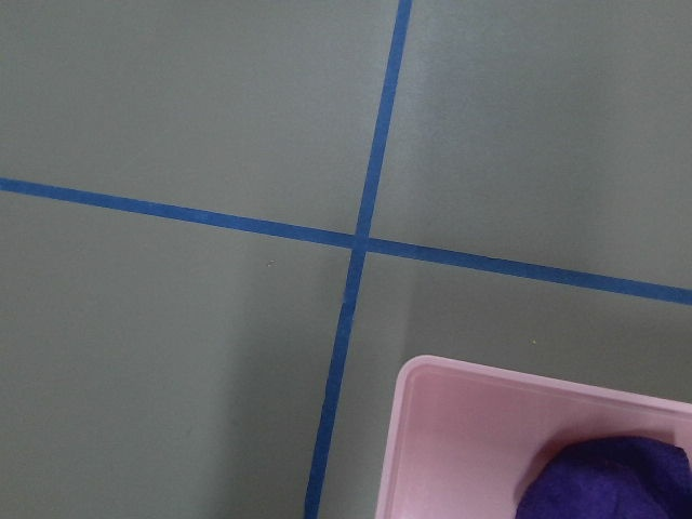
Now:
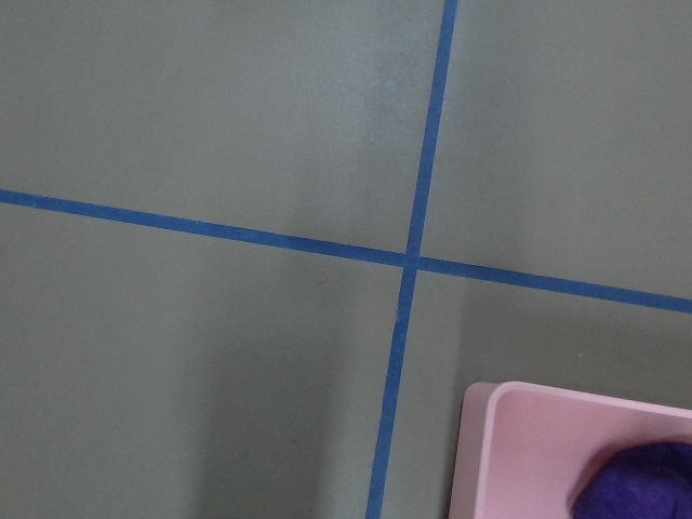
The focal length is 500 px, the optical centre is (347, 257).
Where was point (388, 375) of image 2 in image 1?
[333, 359]
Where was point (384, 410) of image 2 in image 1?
[327, 394]
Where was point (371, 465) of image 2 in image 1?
[312, 450]
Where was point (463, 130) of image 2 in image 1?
[417, 110]
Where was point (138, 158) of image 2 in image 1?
[99, 143]
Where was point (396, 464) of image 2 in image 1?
[337, 449]
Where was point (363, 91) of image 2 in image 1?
[317, 73]
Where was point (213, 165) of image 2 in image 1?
[168, 149]
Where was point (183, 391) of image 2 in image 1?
[130, 371]
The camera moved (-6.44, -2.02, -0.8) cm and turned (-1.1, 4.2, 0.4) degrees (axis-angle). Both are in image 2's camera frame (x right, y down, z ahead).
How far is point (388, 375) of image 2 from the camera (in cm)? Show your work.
In image 1: (333, 359)
Lens distortion: small
Without the rotation = (333, 359) rotated by (1.1, -4.2, -0.4) degrees = (297, 350)
Shift in x = 297 − 388 = -91 px
Pixels from centre = 297 − 347 = -50 px
Depth = (focal length × move right − pixels from centre × move ahead) / shift = (500 × (-6.44) − (-50) × (-0.8)) / (-91) = (-3220 − 40) / (-91) = -3260 / (-91) = 35.8 cm
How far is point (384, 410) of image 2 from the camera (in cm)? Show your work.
In image 1: (327, 394)
Lens distortion: small
Without the rotation = (327, 394) rotated by (1.1, -4.2, -0.4) degrees = (291, 385)
Shift in x = 291 − 384 = -93 px
Pixels from centre = 291 − 347 = -56 px
Depth = (focal length × move right − pixels from centre × move ahead) / shift = (500 × (-6.44) − (-56) × (-0.8)) / (-93) = (-3220 − 44.8) / (-93) = -3264.8 / (-93) = 35.1 cm
